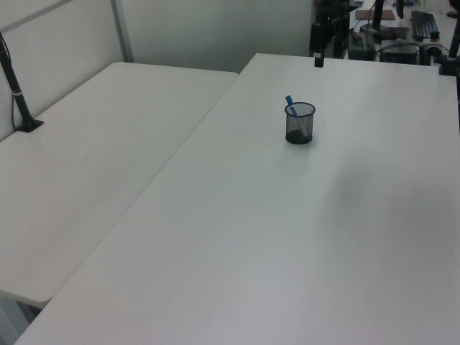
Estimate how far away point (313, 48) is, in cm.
101.7
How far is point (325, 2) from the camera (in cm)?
98.9
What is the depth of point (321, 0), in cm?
99.4
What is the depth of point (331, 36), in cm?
102.7
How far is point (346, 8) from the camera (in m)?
0.999
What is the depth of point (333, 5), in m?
0.985
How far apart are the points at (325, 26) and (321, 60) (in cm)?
7.9
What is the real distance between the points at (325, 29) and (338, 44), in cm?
9.9
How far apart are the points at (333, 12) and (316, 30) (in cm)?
5.5
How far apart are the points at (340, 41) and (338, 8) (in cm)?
11.8
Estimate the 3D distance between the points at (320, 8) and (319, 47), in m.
0.086
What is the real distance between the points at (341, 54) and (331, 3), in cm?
15.7
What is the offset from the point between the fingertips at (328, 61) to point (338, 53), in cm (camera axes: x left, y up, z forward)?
-3.0, 2.5, 2.1
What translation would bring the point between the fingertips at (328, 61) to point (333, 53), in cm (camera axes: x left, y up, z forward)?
-2.1, 2.7, 2.9
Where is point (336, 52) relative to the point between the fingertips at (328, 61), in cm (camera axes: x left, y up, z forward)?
-2.7, 2.9, 2.2
